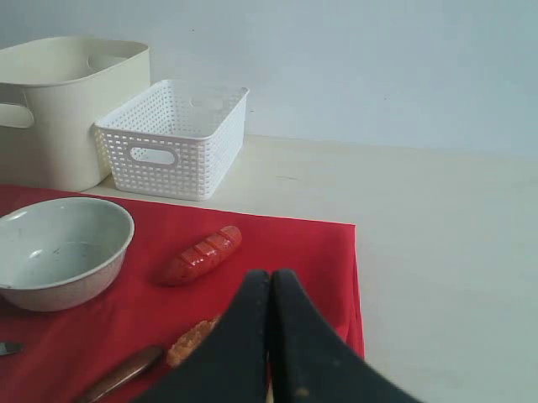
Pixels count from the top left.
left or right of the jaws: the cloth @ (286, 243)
right

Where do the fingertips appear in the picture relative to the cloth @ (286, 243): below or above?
Below.

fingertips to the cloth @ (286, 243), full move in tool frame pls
2.1cm to the right, 13.4cm down, 28.1cm forward.

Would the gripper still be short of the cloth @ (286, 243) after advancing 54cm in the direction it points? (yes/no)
No.

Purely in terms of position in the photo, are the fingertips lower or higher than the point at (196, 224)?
Lower.

